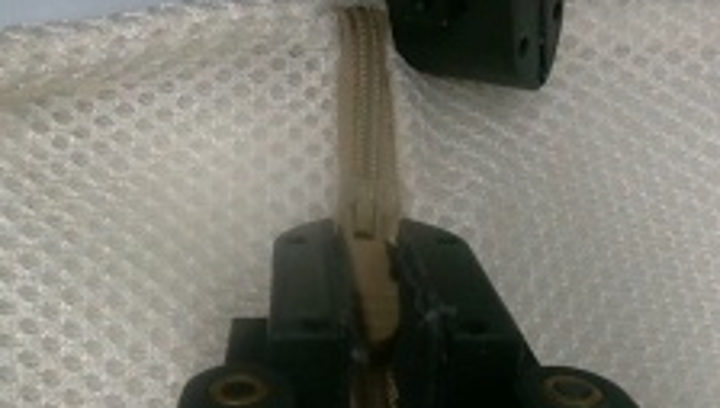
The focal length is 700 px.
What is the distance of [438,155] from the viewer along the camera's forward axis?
12.9 cm

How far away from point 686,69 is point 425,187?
0.06 meters

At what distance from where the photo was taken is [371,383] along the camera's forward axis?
0.09 m

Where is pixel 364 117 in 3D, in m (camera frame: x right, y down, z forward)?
(0.001, -0.015, 0.127)

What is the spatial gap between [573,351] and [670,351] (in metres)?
0.02

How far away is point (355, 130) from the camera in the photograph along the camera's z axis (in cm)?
12.6

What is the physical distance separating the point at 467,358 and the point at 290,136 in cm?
6.5

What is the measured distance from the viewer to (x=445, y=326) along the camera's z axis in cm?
7.1

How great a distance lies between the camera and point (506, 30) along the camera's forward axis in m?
0.11

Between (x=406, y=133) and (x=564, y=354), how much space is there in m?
0.05

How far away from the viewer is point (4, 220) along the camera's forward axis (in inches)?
4.39

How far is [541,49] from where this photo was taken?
0.12 meters

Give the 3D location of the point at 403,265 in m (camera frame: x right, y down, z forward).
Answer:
(0.005, 0.008, 0.088)

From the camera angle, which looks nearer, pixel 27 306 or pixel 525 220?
pixel 27 306

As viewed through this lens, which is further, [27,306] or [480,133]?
[480,133]

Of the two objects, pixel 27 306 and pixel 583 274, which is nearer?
pixel 27 306

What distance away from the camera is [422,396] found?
0.243 ft

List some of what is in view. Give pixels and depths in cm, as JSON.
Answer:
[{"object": "bag", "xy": [104, 226], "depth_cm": 11.5}]
